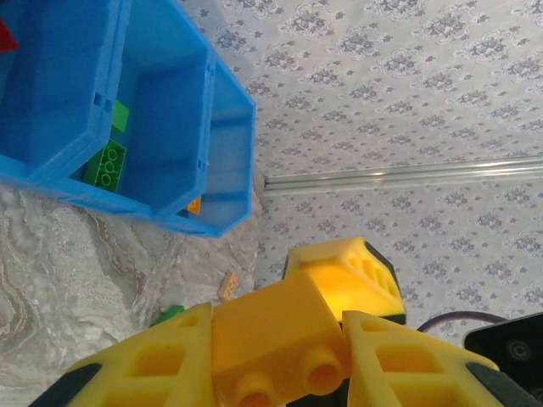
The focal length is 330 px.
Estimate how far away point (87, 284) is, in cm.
37.5
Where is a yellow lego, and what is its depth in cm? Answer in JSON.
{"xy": [280, 352], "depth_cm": 7.4}
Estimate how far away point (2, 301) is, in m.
0.292
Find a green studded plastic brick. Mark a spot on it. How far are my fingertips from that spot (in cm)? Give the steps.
Where the fingertips would meet: pixel (280, 329), depth ≈ 9.3 cm
Green studded plastic brick: pixel (121, 112), depth ≈ 38.7 cm
Ahead = object depth - fingertip depth = 38.7 - 9.3 = 29.4 cm
Right of the fingertips ≈ -18.1 cm
Down from the fingertips ≈ -14.2 cm
Total distance = sqrt(ahead^2 + right^2 + down^2) = sqrt(29.4^2 + (-18.1)^2 + (-14.2)^2) = 37.3 cm
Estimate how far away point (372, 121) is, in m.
0.707
